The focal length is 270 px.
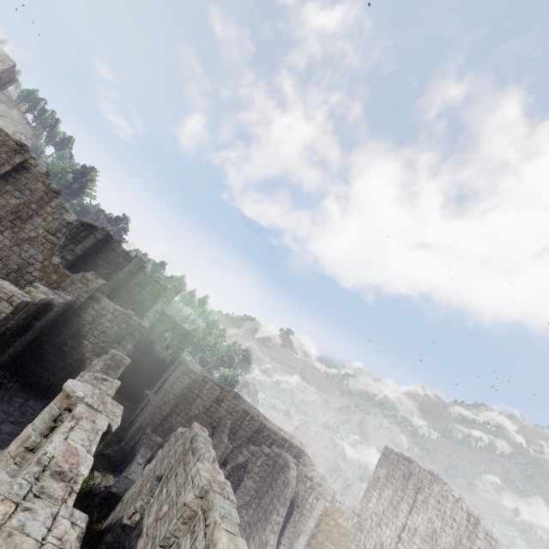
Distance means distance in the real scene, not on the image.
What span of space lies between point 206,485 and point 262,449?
1706 cm

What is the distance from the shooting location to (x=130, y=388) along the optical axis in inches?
1359

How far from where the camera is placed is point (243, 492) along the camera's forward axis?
21250mm

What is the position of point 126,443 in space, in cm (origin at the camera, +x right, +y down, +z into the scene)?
(-1030, 1173, 1911)

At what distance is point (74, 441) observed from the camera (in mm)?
5066

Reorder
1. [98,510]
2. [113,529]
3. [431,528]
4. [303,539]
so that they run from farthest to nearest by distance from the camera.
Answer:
[303,539], [431,528], [98,510], [113,529]

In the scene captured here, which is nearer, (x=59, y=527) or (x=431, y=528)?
(x=59, y=527)

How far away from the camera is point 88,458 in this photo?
488 cm

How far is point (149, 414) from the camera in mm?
19844

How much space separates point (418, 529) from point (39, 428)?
1033 inches

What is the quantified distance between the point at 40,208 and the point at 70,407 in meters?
19.2

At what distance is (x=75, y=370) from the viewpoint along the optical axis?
19.3m

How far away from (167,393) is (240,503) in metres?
10.2

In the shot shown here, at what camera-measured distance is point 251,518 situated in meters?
20.7

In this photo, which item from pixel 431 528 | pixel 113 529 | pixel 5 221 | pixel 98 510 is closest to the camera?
pixel 113 529

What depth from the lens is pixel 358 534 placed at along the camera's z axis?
23609 mm

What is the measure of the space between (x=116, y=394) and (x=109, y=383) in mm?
24447

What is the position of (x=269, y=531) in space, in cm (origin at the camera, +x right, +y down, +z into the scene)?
(-32, 1727, 1845)

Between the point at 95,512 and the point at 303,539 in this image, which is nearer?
the point at 95,512

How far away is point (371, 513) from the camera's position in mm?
24250

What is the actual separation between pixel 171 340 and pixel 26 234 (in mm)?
26559

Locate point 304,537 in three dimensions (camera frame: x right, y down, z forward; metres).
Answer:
(2.35, 20.86, 21.78)

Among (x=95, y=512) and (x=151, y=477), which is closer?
(x=151, y=477)
